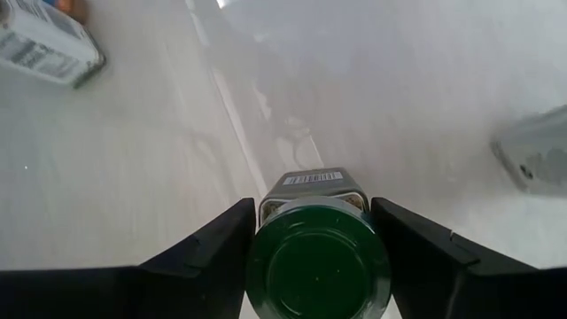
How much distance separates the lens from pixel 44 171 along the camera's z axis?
0.826ft

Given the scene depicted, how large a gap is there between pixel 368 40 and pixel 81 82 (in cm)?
24.4

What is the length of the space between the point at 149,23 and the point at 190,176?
13.7 cm

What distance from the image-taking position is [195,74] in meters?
0.232

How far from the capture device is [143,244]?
22.9cm

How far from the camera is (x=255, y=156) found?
217 mm

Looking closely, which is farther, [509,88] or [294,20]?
[294,20]

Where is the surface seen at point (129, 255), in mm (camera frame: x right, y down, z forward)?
(-128, 77, 230)

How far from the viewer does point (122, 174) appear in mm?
237

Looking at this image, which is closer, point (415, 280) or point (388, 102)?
point (415, 280)

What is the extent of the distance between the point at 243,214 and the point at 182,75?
18.3 cm

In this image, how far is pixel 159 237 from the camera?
0.744ft

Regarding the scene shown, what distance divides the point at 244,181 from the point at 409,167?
11.9cm

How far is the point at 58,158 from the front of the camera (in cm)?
25.0

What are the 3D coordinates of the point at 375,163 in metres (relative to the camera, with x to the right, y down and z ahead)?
(0.060, 0.002, 0.201)

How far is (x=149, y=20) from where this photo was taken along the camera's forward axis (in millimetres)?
244
